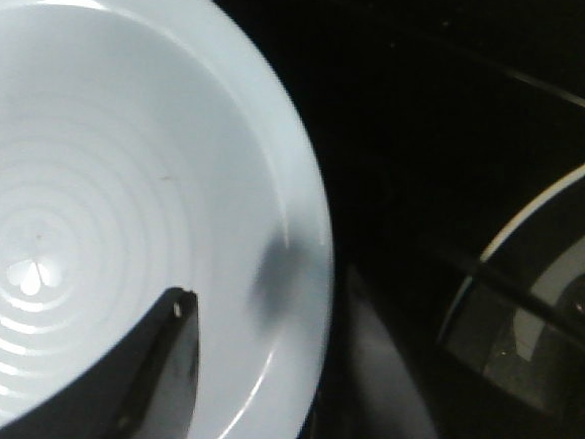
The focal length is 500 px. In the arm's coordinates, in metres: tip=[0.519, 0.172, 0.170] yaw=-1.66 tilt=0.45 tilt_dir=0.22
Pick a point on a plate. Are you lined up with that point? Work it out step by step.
Plate: at (91, 156)
Spot straight below the gripper: (276, 313)
Gap right in the image ≈ -0.055 m
Gap up in the image ≈ 0.043 m
Image right, in the arm's axes = (cos(yaw), sin(yaw)) = (cos(-1.66), sin(-1.66)) = (-0.089, -0.996)
Image up, in the arm's axes = (-sin(yaw), cos(yaw)) = (0.996, -0.089)
Move = gap right × image right + gap up × image up = -0.055 × (-0.089, -0.996) + 0.043 × (0.996, -0.089) = (0.048, 0.051) m
Goal = tip + move = (0.519, 0.172) + (0.048, 0.051) = (0.567, 0.223) m
Distance to move = √(0.048² + 0.051²) = 0.070 m
Lined up (within 0.02 m)? 0.070 ≥ 0.02, so no
